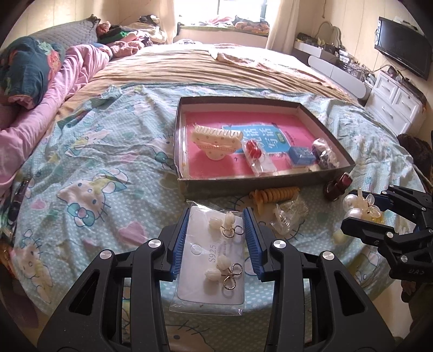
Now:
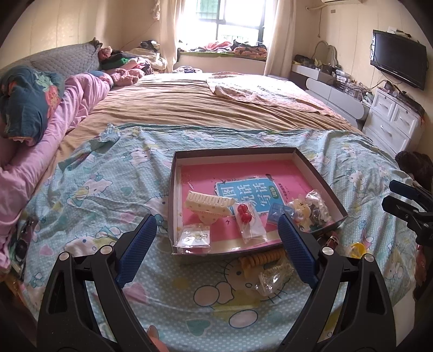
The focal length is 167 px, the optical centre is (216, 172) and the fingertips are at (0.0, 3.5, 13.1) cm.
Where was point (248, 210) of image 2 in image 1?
[257, 146]
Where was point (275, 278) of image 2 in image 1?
[292, 213]
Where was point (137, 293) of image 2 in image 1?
[134, 233]
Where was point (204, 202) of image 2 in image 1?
[212, 134]
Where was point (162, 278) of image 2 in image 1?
[164, 214]
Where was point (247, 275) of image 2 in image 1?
[261, 211]
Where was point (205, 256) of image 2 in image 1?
[214, 184]
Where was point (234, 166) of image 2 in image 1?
[240, 114]
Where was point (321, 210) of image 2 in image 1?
[329, 155]
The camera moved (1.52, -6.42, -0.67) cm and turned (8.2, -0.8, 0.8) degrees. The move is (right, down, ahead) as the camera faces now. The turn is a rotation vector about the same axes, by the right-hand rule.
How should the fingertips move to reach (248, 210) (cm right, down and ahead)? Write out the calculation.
In image 1: (257, 146)
Lens distortion: small
Corrected for the turn = (257, 146) rotated by (-8.2, 0.8, -0.8) degrees = (259, 169)
Disparity in y = 169 - 210 = -41 px
Pixels from centre = 169 - 172 = -3 px
Depth = (focal length * move down - pixels from centre * move ahead) / disparity = (167 * (-6.42) - (-3) * (-0.67)) / (-41) = (-1072.14 - 2.01) / (-41) = -1074.15 / (-41) = 26.2 cm
Right of the camera: about 5.1 cm
Down from the camera: about 6.1 cm
Offset = (right, down, depth) - fingertips = (5.1, 6.1, 26.2) - (0.0, 3.5, 13.1) = (5.1, 2.6, 13.1) cm
If I closed now, would that point be between the fingertips? no
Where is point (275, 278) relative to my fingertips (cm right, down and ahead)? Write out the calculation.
In image 1: (292, 213)
Lens distortion: too large to triangulate
Depth: about 17.2 cm
Right of the camera: about 7.6 cm
Down from the camera: about 13.6 cm
Offset = (right, down, depth) - fingertips = (7.6, 13.6, 17.2) - (0.0, 3.5, 13.1) = (7.6, 10.1, 4.1) cm
If I closed now, would that point be between the fingertips? no
